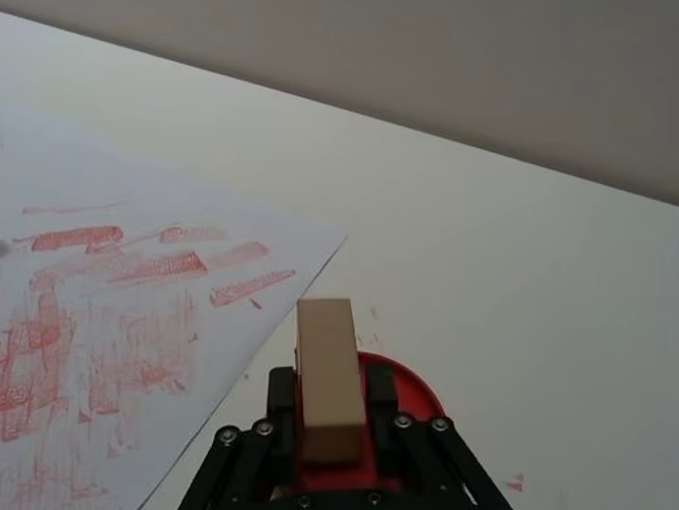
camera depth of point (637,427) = 8 in
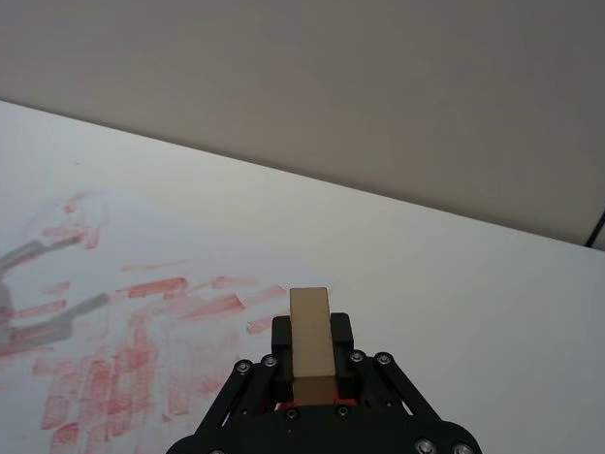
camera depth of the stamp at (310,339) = 6 in
